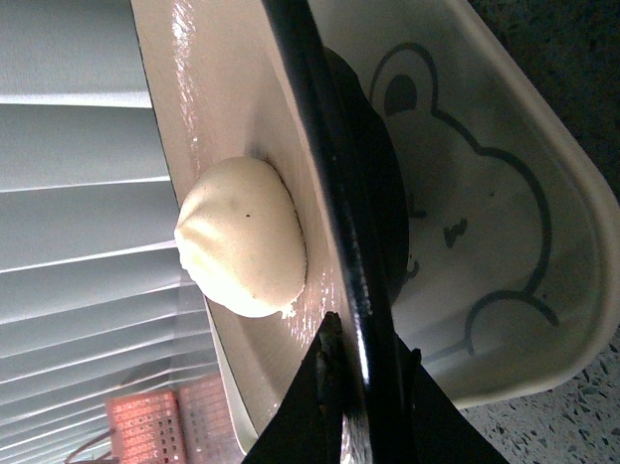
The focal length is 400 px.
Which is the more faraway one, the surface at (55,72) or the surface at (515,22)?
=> the surface at (55,72)
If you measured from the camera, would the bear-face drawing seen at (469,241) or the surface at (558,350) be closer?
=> the surface at (558,350)
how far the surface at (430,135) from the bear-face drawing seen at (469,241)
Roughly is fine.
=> about 3 centimetres
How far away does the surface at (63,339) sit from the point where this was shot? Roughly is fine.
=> about 74 centimetres
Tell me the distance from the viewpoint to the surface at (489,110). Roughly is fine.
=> about 10 centimetres
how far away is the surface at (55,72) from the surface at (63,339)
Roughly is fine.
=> about 60 centimetres
